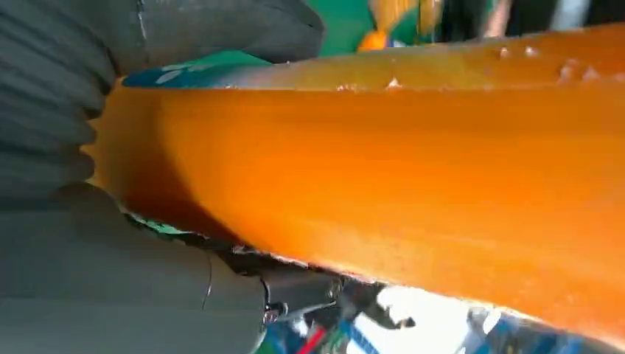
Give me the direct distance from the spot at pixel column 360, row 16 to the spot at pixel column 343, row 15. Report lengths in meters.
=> ~0.042 meters
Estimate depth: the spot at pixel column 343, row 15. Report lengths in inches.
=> ~16.7 inches
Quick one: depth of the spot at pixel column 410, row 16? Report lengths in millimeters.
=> ~553 millimeters
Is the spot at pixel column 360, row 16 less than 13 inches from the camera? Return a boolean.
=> false
